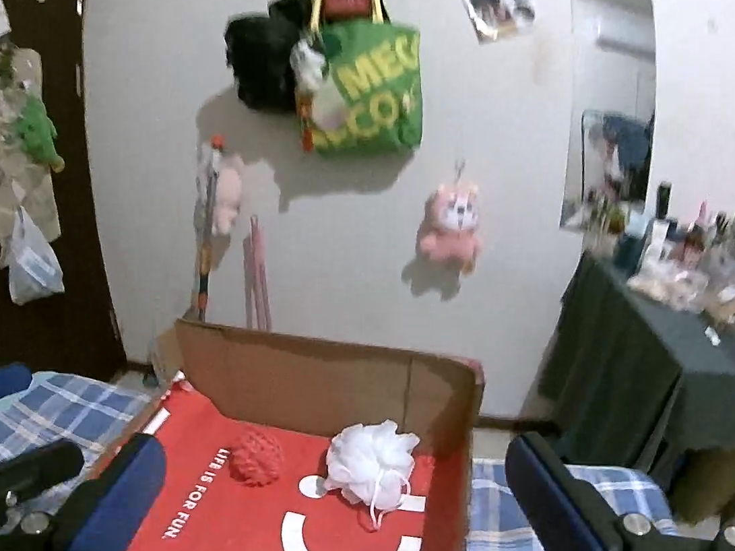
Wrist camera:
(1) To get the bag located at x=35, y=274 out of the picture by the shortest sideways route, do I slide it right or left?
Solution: left
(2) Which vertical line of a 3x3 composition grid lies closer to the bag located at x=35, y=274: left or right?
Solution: left
